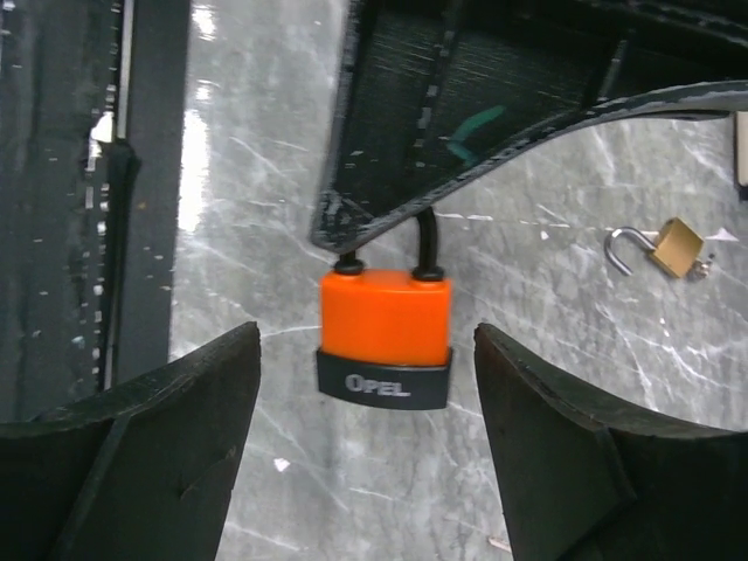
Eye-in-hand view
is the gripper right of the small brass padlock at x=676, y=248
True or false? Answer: False
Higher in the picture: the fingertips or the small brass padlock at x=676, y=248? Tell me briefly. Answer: In the picture, the small brass padlock at x=676, y=248 appears higher than the fingertips.
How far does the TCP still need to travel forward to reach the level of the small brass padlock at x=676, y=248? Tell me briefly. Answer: Roughly 16.1 cm.
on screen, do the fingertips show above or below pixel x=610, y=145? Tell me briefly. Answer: The fingertips appear below pixel x=610, y=145 in the image.
